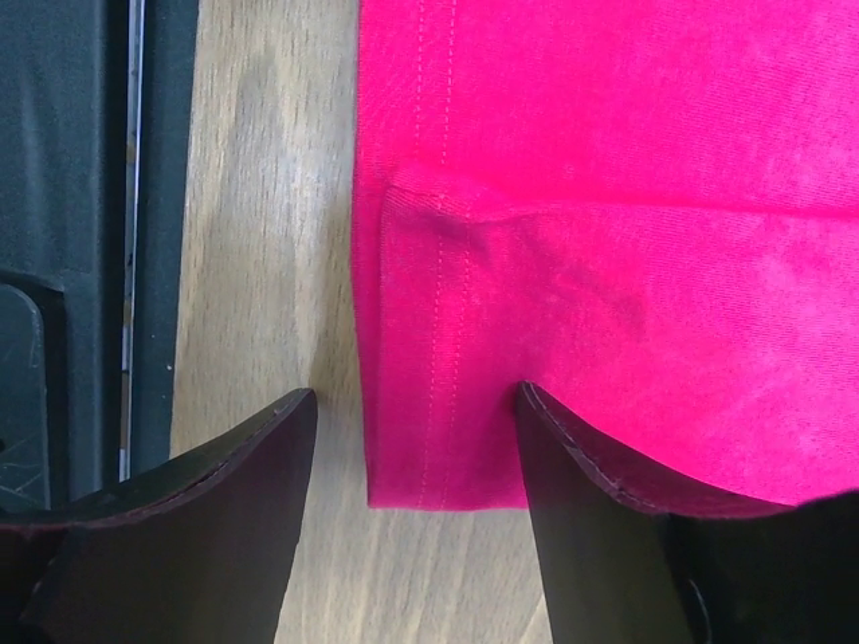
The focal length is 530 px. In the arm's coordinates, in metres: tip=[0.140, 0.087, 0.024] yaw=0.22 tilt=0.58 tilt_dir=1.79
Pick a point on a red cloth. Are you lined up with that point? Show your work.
Red cloth: at (607, 191)
Spot straight below the gripper: (413, 394)
Error right in the picture ≈ 0.050 m
Error up in the picture ≈ 0.054 m
Picture right, in the arm's axes = (cos(yaw), sin(yaw)) = (cos(0.22), sin(0.22)) = (0.976, 0.218)
Picture up, in the arm's axes = (-sin(yaw), cos(yaw)) = (-0.218, 0.976)
Move = error right × picture right + error up × picture up = 0.050 × (0.976, 0.218) + 0.054 × (-0.218, 0.976) = (0.037, 0.064) m
Goal = tip + move = (0.140, 0.087) + (0.037, 0.064) = (0.177, 0.151) m
Distance to move = √(0.037² + 0.064²) = 0.074 m
Lined up (within 0.02 m)? 0.074 ≥ 0.02, so no
